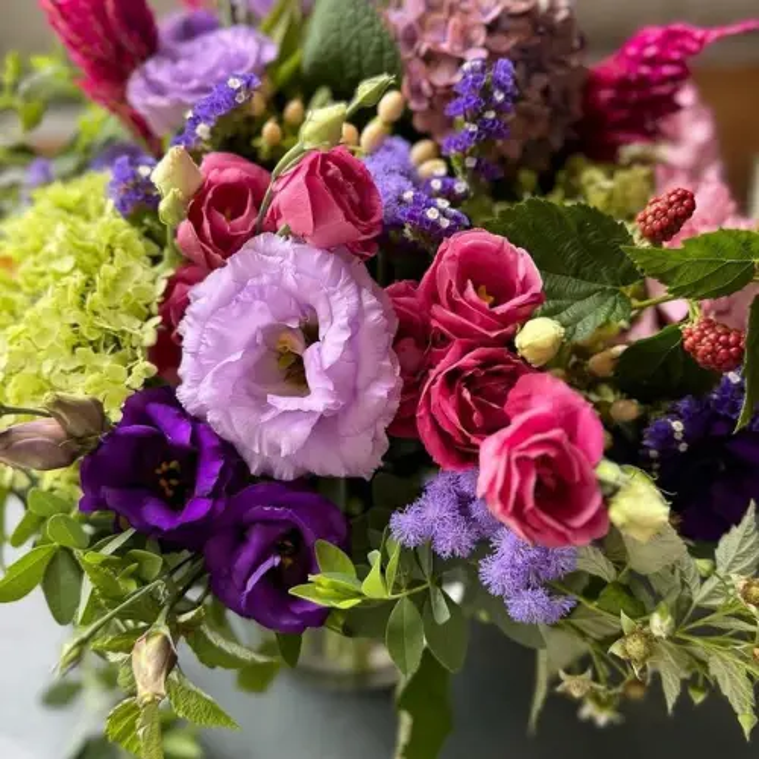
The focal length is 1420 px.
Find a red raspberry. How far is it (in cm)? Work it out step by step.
Position in the image: (715, 345)
Opposite edges: (683, 331), (743, 359)
Size in the image = sqrt((743 - 683)^2 + (359 - 331)^2) = 66 px
True size: about 1.9 cm
Depth = focal length * true size / size in the image = 1420 * 1.9 / 66 = 40.9 cm
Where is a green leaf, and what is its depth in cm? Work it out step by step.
Position in the image: (574, 261)
Opposite edges: (527, 201), (621, 321)
Size in the image = sqrt((621 - 527)^2 + (321 - 201)^2) = 152 px
True size: about 4.8 cm
Depth = focal length * true size / size in the image = 1420 * 4.8 / 152 = 44.8 cm
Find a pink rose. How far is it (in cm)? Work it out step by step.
Position in the image: (545, 465)
Opposite edges: (538, 374), (553, 547)
Size in the image = sqrt((553 - 538)^2 + (547 - 374)^2) = 174 px
True size: about 4.6 cm
Depth = focal length * true size / size in the image = 1420 * 4.6 / 174 = 37.5 cm
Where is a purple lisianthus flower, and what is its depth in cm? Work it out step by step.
Position in the image: (293, 359)
Opposite edges: (242, 249), (348, 474)
Size in the image = sqrt((348 - 242)^2 + (474 - 249)^2) = 249 px
True size: about 7.4 cm
Depth = focal length * true size / size in the image = 1420 * 7.4 / 249 = 42.2 cm
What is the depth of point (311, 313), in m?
0.43
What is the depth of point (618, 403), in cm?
45.6
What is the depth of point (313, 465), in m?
0.43
